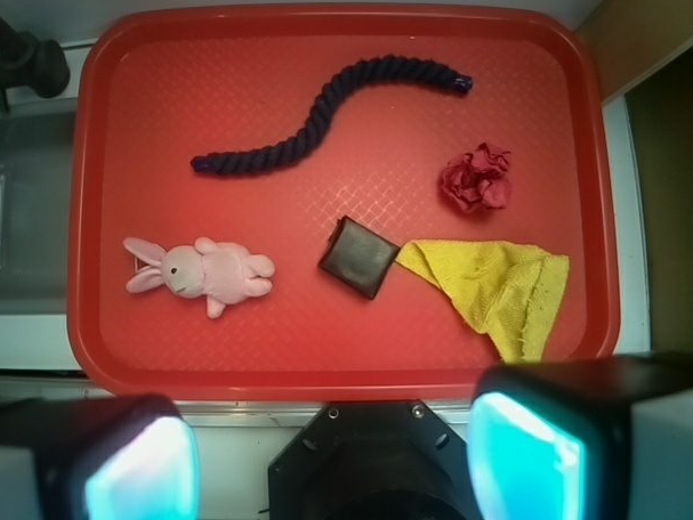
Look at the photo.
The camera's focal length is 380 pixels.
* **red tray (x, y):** <329, 367>
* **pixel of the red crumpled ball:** <477, 179>
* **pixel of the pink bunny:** <198, 270>
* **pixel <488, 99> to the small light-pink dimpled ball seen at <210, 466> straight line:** not in view
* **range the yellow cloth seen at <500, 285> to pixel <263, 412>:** 18.8 centimeters
